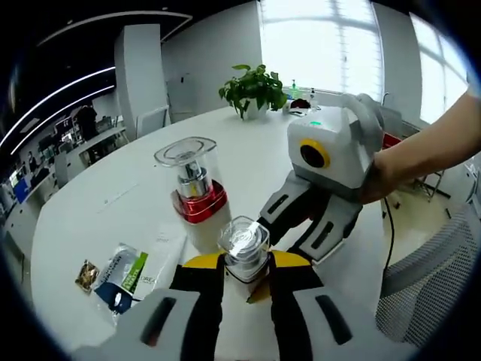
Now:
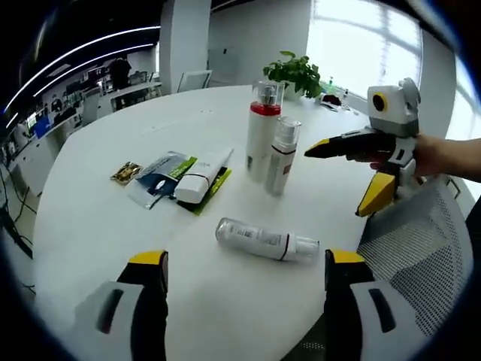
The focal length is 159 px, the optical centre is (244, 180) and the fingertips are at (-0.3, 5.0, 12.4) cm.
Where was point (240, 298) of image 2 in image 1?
out of view
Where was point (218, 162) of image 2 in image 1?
[171, 260]
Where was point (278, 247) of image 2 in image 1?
out of view
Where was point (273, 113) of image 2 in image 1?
[204, 216]
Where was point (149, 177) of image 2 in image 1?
[105, 287]
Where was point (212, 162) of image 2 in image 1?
[164, 261]
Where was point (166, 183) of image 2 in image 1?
[122, 296]
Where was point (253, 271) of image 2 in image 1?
out of view
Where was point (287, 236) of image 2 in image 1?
out of view
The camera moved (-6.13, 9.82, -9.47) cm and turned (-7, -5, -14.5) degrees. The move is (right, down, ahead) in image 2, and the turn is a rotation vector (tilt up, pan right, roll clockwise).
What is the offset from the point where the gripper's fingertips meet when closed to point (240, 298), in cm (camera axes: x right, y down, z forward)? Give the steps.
Match in image 1: out of view, so can't triangulate
Estimated depth ≈ 13.7 cm
Right of the camera ≈ -0.4 cm
Down from the camera ≈ 12.9 cm
From the fingertips = (right, down, depth) - fingertips = (-0.4, 12.9, 13.7) - (-0.3, 5.0, 12.4) = (-0.1, 7.9, 1.3) cm
Between the fingers? no
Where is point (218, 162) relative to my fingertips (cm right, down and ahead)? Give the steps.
Match in image 1: (171, 260)
Lens distortion: too large to triangulate
Estimated depth ≈ 28.5 cm
Right of the camera = (x - centre x) × depth / focal length = (218 - 244) × 28.5 / 159 = -4.7 cm
Down from the camera = (y - centre y) × depth / focal length = (162 - 180) × 28.5 / 159 = -3.2 cm
From the fingertips = (right, down, depth) - fingertips = (-4.7, -3.2, 28.5) - (-0.3, 5.0, 12.4) = (-4.4, -8.2, 16.1) cm
Between the fingers? no
